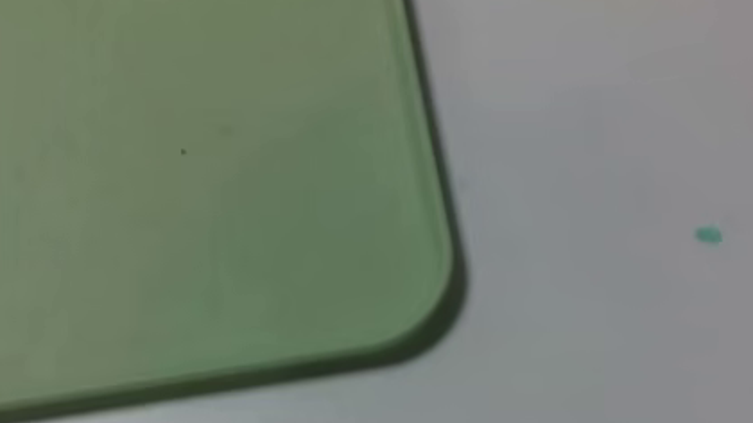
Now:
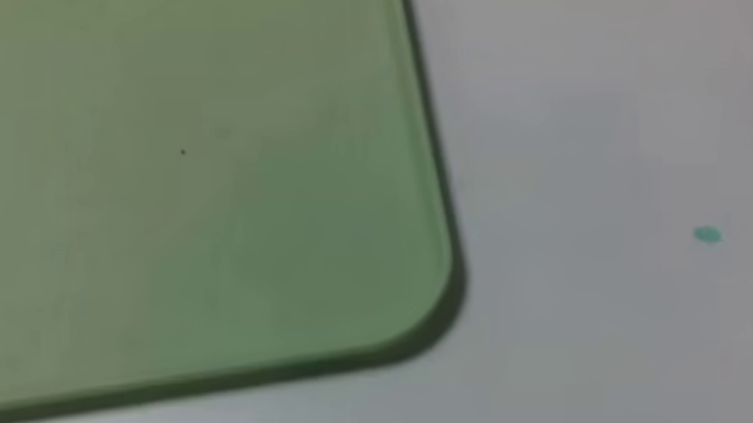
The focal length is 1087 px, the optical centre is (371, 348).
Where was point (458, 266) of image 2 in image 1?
[459, 265]
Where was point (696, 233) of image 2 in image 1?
[697, 234]
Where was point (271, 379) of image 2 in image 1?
[272, 378]
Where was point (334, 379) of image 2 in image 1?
[335, 379]
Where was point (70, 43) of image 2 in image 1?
[71, 43]
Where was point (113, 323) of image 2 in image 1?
[114, 323]
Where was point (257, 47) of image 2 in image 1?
[258, 47]
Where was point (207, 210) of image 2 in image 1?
[207, 210]
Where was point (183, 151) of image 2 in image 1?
[184, 151]
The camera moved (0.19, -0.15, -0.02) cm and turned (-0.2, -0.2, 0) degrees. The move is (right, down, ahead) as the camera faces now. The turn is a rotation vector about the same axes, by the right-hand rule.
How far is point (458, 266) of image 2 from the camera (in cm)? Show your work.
Match in image 1: (459, 265)
Lens distortion: small
Corrected for the turn = (459, 265) rotated by (0.2, 0.2, 0) degrees = (463, 261)
Disparity in x = 463 - 458 = 5 px, too small to triangulate
Depth by eye ~ 37.0 cm
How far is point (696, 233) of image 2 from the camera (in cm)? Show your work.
Match in image 1: (697, 234)
Lens distortion: small
Corrected for the turn = (697, 234) rotated by (0.2, 0.2, 0) degrees = (701, 230)
Disparity in x = 701 - 696 = 5 px, too small to triangulate
Depth by eye ~ 37.2 cm
